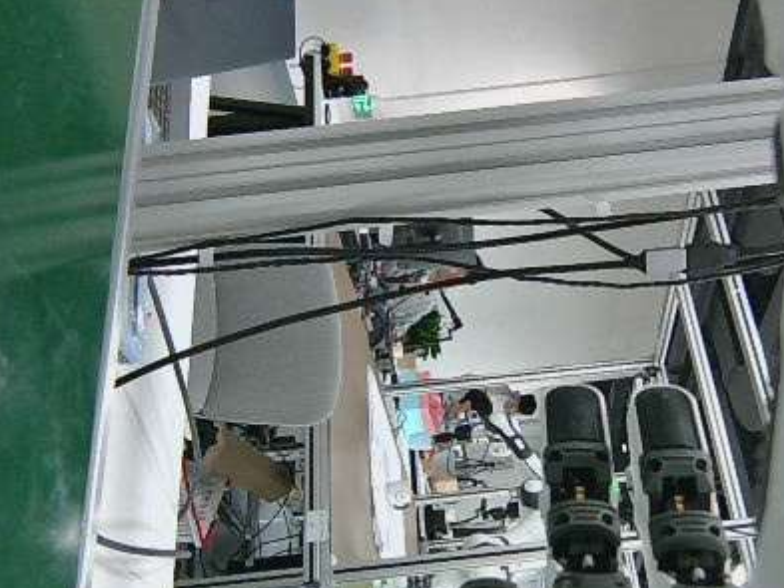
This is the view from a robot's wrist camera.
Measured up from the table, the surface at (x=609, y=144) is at 8.7 inches.
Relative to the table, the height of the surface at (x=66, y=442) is 0.0 inches.
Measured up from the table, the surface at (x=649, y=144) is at 9.6 inches.
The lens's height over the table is 4.7 inches.
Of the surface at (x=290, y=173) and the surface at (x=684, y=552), the surface at (x=290, y=173) is lower.
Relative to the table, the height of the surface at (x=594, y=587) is 5.8 inches.
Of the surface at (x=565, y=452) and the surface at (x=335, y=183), the surface at (x=565, y=452) is higher.
